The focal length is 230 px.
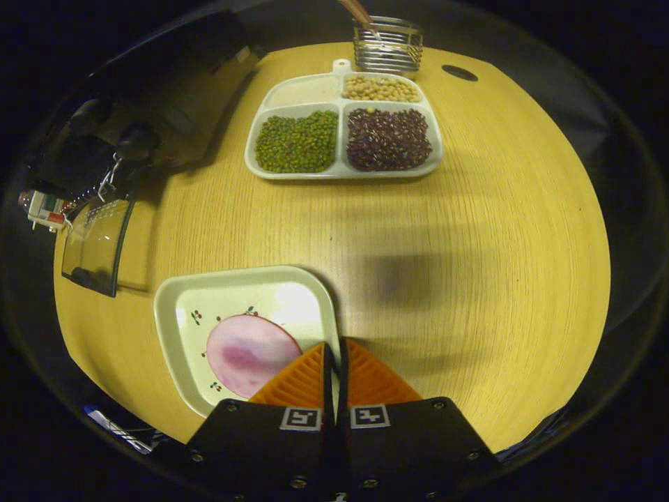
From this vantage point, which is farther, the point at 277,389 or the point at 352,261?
the point at 352,261

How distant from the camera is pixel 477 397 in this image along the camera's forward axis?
0.362 feet

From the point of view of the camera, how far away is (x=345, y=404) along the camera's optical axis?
72 mm

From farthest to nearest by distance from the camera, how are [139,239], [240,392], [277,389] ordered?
[139,239]
[240,392]
[277,389]

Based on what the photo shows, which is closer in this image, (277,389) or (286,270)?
(277,389)

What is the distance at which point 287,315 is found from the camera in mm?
139

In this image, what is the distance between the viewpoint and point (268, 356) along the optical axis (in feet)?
0.434

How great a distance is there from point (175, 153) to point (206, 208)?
0.069 metres

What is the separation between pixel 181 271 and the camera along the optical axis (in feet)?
0.531

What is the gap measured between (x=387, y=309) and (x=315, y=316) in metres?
0.046

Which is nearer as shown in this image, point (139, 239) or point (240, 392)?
point (240, 392)

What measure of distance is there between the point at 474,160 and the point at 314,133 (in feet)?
0.426

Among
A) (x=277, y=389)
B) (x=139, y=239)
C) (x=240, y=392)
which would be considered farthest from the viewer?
(x=139, y=239)

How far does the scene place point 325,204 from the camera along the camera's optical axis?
0.496 feet

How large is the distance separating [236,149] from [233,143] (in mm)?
13

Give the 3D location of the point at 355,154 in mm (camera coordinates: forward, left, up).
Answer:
(143, -14, 76)

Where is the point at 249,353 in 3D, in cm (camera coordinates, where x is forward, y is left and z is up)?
(13.4, 6.0, -8.2)

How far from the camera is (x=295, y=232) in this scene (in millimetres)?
151

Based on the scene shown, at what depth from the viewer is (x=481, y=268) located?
12.8 cm

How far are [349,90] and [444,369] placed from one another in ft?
0.864

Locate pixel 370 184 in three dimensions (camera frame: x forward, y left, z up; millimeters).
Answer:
(149, -25, 53)

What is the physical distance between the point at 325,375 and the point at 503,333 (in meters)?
0.128

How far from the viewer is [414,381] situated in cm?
12.2
